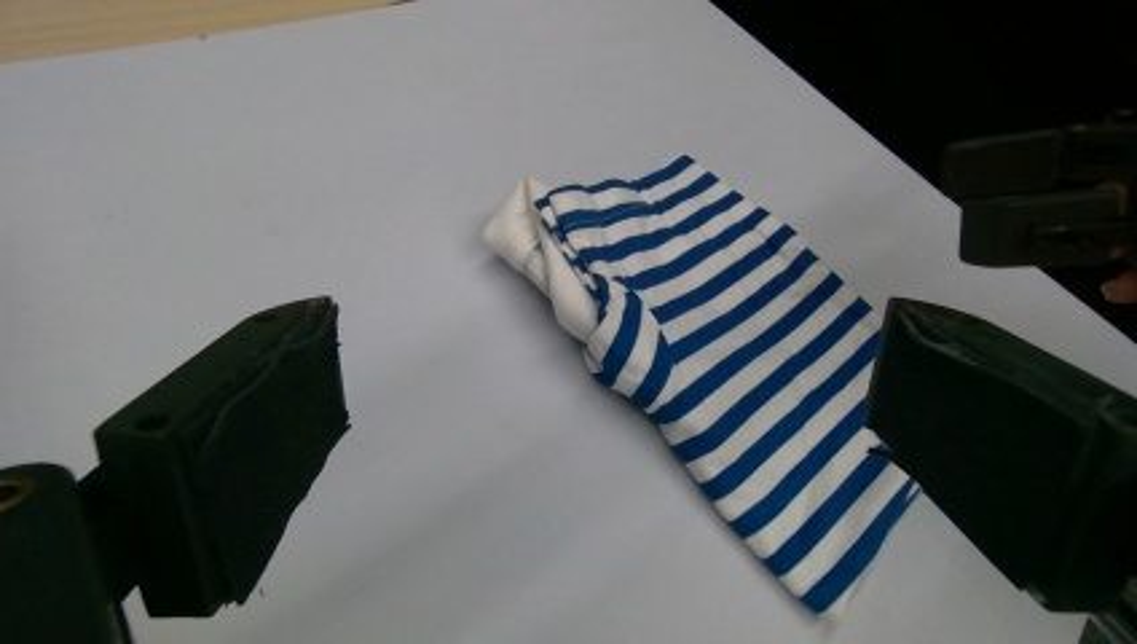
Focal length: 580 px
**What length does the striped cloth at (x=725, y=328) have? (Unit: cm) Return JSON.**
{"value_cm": 20.2}

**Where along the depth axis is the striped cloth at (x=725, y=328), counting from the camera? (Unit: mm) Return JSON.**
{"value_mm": 280}

